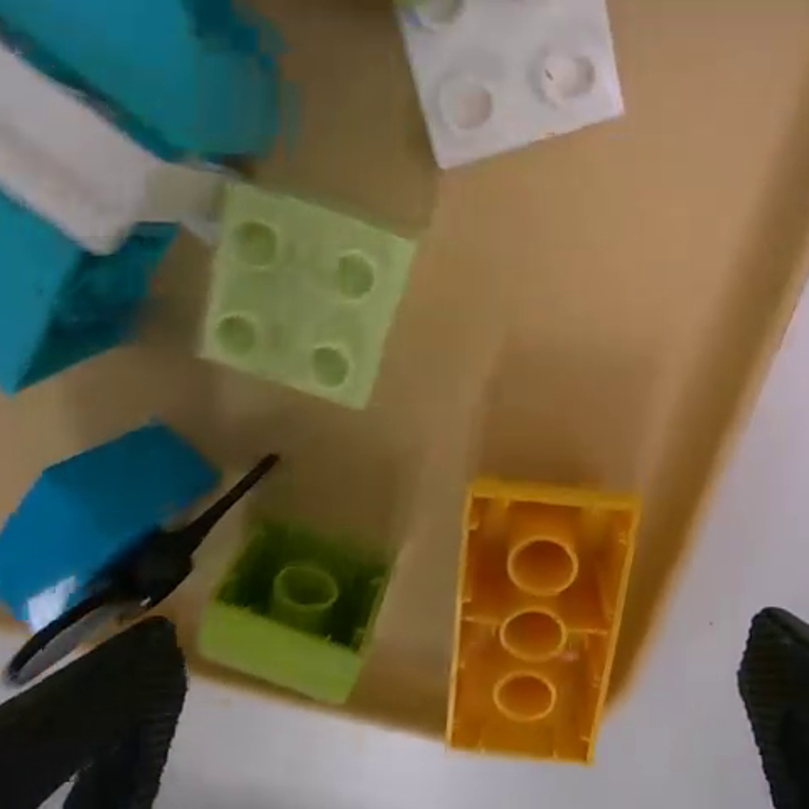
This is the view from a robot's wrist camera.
> To list the pale green block @ 307,295 ahead of the white block @ 513,76 when naming things across the image from one edge to the other, which edge, right or left, do you begin at?
1: right
2: left
2: left
> Would moving the gripper rightward in the image take it from the pale green block @ 307,295 toward the white block @ 513,76?
1: yes
2: no
1: yes
> If you crop this photo a little at a time from the bottom edge, which of the pale green block @ 307,295 or the orange block @ 535,629 gets cut off first?
1: the orange block
2: the pale green block
1: the orange block
